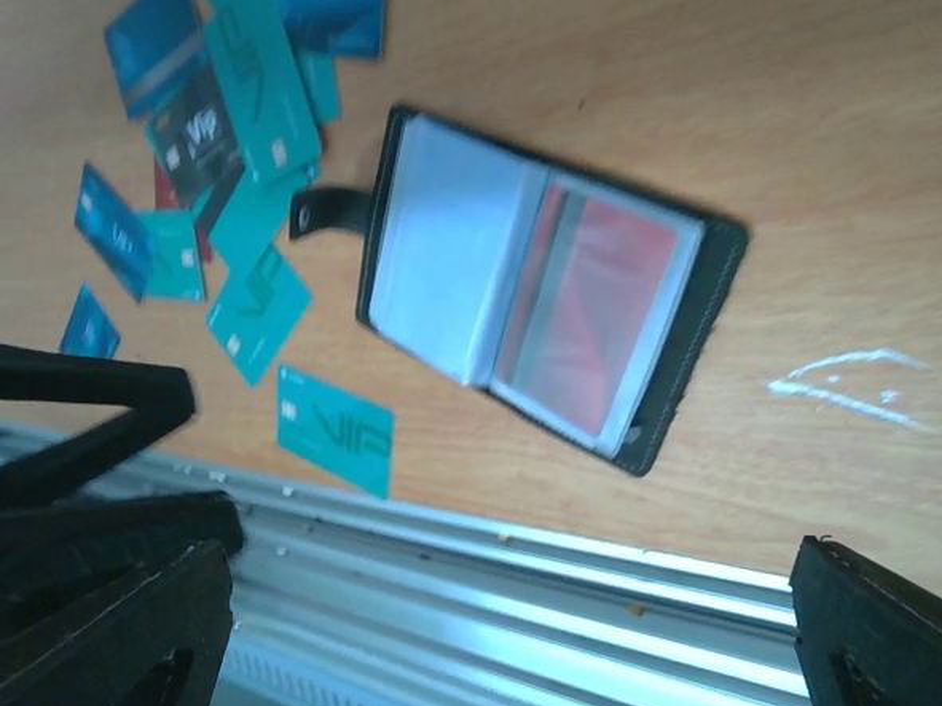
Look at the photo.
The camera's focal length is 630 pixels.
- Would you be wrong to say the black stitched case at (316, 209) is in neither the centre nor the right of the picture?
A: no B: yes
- A: no
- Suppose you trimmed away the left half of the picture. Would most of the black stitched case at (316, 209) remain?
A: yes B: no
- B: no
